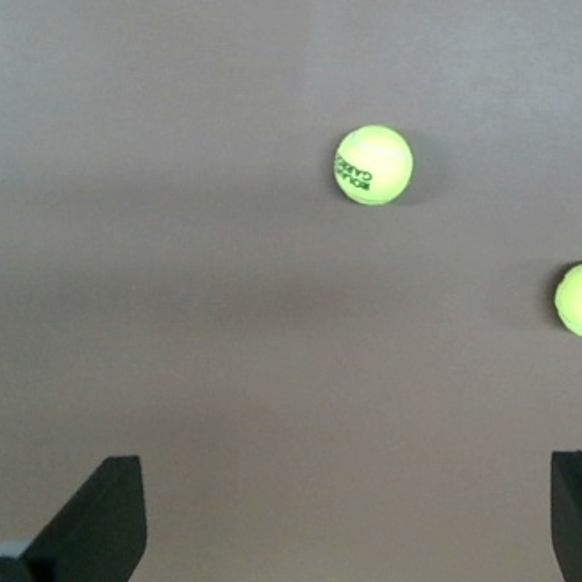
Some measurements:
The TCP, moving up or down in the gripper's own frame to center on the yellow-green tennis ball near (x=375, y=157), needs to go 2.3 inches up.
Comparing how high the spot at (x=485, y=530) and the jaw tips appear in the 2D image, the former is lower.
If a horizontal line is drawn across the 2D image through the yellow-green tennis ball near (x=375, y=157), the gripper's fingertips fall below it.
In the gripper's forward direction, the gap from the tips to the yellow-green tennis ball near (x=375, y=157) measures 16.7 inches.
